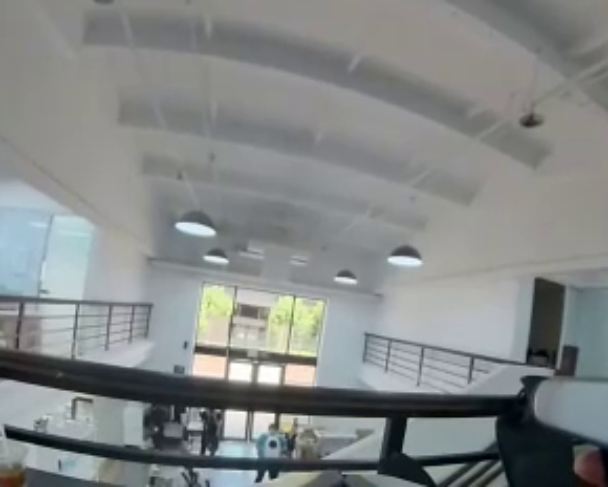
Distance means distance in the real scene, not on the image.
From the spot at <179, 135> to the spot at <569, 355> it is 5.71 m.
Seen from the camera, the spot at <569, 355> lies at a depth of 2.71 m.
The distance from the camera to the spot at <233, 74> is 3.55 m.
The camera sees the spot at <51, 366> at a depth of 0.67 m.
By my estimate, the spot at <204, 339> is 6.27 m from the camera.
